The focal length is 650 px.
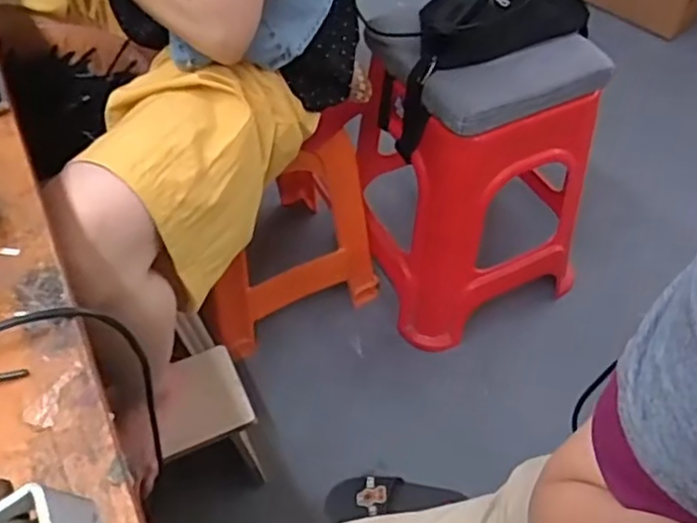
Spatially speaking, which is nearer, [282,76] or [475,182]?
[282,76]

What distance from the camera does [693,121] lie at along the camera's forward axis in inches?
74.52

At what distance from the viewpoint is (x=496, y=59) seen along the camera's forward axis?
962 mm

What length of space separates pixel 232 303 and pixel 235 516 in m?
0.345

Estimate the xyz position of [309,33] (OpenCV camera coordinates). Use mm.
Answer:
(-45, -259, 748)

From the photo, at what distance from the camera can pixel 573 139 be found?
1.029 meters

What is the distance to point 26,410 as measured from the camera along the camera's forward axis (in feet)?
1.233

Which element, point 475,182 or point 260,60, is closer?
point 260,60

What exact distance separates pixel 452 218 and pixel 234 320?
422mm

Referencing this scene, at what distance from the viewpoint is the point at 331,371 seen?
3.979 ft

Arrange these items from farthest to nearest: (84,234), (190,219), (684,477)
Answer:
(190,219), (84,234), (684,477)

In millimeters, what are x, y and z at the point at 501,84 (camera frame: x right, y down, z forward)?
(221, -256, 943)

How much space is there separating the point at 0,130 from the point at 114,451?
32.1 centimetres

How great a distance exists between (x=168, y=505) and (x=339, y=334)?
0.431 m

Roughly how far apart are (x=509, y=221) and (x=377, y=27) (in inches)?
28.95

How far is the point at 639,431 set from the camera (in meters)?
0.275

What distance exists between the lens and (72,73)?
0.916 m

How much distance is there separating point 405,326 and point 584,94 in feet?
1.691

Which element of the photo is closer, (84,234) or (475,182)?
(84,234)

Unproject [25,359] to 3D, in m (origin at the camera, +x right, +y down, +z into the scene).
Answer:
(-0.196, 0.059, 0.400)

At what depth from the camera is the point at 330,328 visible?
4.103 ft

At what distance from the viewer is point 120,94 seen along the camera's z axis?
2.394 feet

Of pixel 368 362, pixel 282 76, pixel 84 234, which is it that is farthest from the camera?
pixel 368 362
